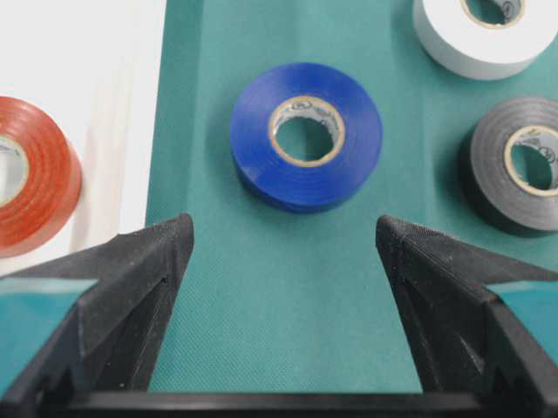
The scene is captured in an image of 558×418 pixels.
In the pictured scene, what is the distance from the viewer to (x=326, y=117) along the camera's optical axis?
10.95 inches

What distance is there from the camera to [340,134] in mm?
267

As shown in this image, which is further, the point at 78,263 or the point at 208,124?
the point at 208,124

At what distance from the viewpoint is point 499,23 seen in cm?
31.0

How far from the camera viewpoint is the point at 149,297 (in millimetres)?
142

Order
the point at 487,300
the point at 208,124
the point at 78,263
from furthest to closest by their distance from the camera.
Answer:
the point at 208,124 → the point at 78,263 → the point at 487,300

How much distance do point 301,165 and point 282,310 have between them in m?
0.068

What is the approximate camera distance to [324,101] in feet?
0.891

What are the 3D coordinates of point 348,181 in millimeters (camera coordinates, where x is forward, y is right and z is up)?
(260, 37, 11)

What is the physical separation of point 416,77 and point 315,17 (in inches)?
2.52

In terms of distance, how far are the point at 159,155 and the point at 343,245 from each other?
0.329 ft

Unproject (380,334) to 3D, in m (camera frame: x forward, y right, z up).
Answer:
(0.259, 0.052, -0.060)

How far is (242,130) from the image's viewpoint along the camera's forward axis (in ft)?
0.869

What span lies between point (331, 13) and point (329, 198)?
0.113 m

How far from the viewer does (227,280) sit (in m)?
0.260

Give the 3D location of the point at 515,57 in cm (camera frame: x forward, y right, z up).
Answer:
(28.4, 12.6, 7.6)

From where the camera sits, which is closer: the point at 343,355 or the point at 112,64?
the point at 343,355

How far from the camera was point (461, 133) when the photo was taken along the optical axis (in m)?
0.290

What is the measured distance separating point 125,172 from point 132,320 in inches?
4.04

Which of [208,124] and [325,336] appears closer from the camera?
[325,336]

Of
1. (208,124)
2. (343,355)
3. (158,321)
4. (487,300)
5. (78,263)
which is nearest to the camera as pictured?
(487,300)

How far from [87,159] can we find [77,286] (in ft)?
0.587

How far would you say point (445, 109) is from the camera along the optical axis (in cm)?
29.4
